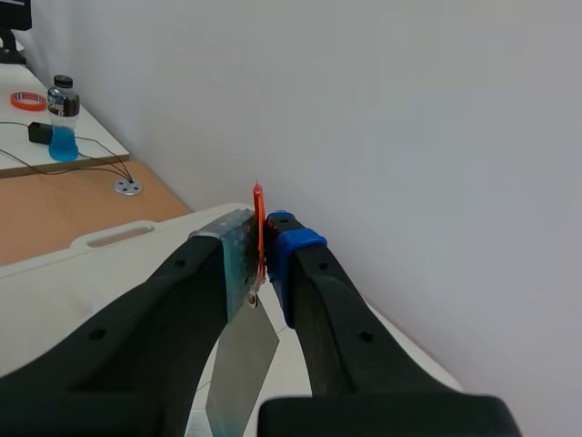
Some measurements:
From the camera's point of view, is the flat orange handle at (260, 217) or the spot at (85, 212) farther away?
spot at (85, 212)
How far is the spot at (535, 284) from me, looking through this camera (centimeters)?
53.2
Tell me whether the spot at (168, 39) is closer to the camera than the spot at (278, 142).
no
